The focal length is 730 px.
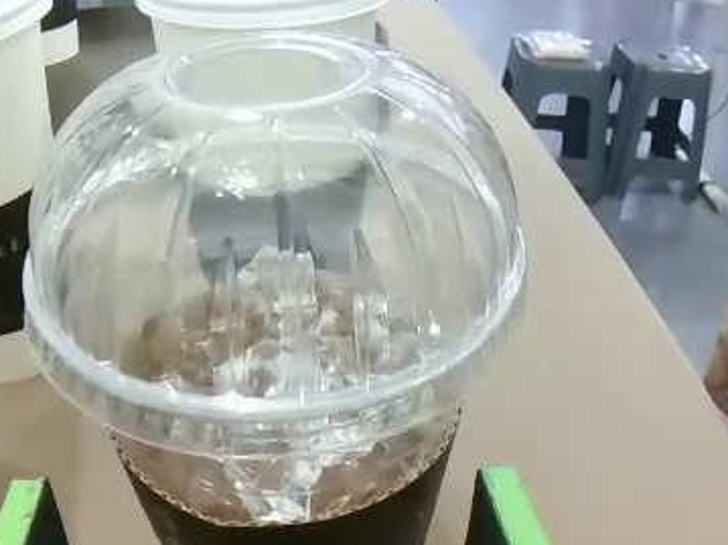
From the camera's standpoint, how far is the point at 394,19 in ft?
2.256

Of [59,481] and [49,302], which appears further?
[59,481]

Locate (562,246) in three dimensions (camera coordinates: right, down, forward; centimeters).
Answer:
(10.7, -1.4, 38.6)

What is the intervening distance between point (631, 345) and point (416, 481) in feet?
0.726

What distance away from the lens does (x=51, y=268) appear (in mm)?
108

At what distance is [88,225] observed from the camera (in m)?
0.106

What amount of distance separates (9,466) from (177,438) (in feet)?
0.665

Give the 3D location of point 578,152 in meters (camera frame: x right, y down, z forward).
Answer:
(0.661, -0.365, 2.177)

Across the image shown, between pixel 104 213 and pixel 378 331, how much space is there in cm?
4.4

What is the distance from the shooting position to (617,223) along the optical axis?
6.546 feet

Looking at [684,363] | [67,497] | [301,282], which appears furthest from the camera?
[684,363]

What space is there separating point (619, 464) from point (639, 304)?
0.104 m

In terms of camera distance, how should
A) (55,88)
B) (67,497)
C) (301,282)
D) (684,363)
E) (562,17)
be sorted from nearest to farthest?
(301,282) → (67,497) → (684,363) → (55,88) → (562,17)

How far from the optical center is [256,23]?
210 mm

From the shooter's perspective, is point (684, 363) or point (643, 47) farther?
point (643, 47)

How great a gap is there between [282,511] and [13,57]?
18.4cm

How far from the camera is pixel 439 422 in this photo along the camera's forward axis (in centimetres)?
12.2

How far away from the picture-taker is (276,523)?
0.122 meters

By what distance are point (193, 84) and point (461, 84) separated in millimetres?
468

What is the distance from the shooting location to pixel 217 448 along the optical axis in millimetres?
100

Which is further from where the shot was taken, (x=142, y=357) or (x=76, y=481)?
(x=76, y=481)

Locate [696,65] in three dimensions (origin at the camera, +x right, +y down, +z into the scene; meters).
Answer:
(0.982, -0.604, 1.960)

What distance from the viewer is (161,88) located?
111 mm
